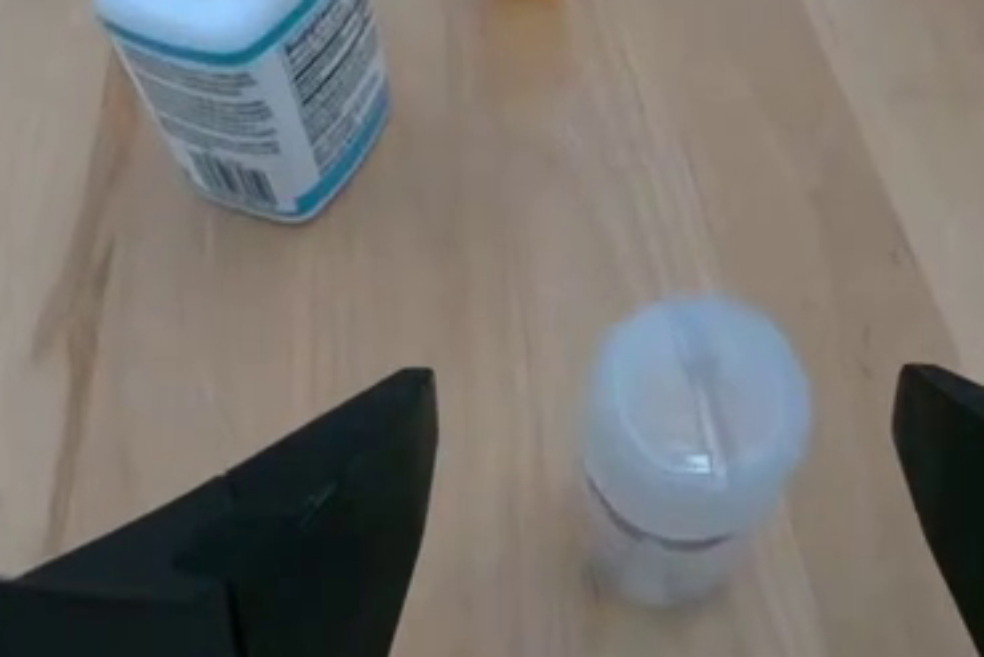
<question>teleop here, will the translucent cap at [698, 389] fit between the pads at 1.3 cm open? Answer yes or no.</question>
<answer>No</answer>
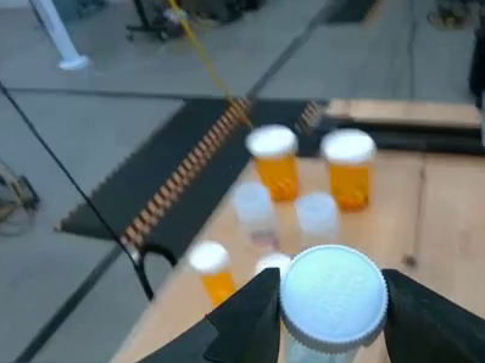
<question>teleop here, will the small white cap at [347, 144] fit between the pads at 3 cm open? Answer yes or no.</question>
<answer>No</answer>
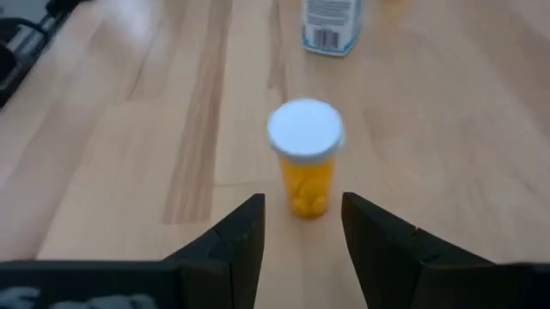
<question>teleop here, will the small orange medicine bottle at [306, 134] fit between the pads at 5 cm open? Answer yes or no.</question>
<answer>Yes</answer>
